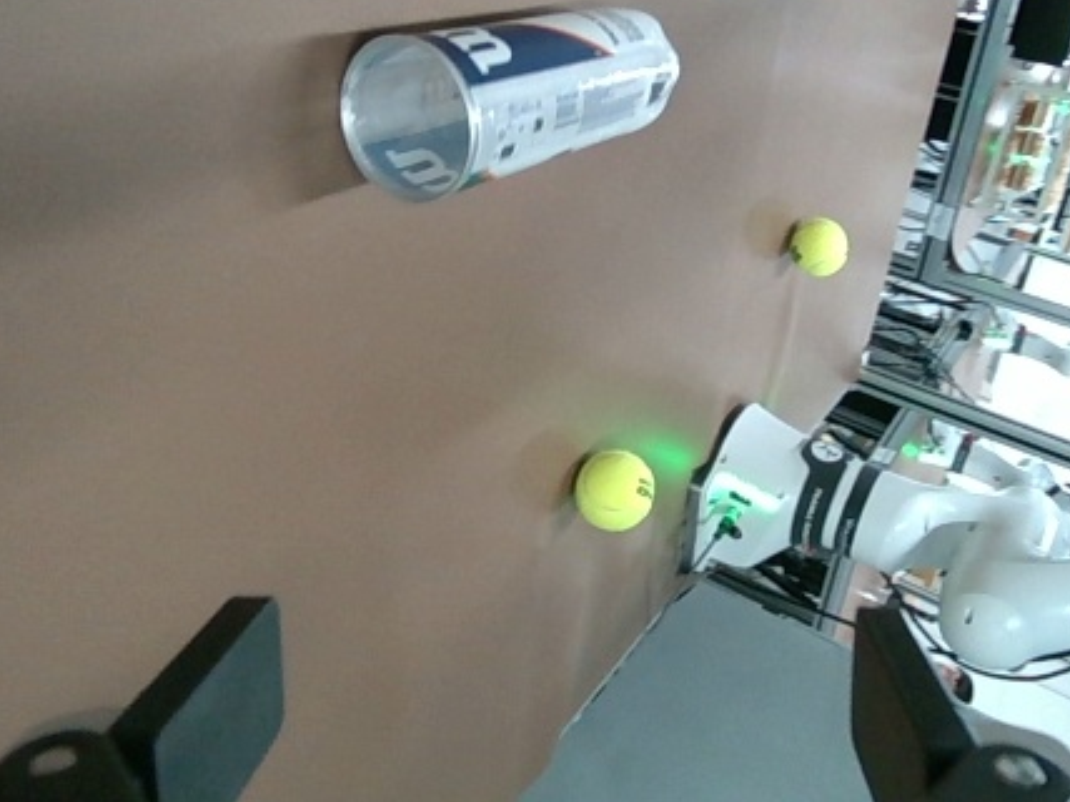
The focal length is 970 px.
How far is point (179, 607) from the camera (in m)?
0.46
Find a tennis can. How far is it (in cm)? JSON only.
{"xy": [509, 104], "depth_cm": 45.4}
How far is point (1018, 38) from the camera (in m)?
2.10
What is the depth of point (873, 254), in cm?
157.7
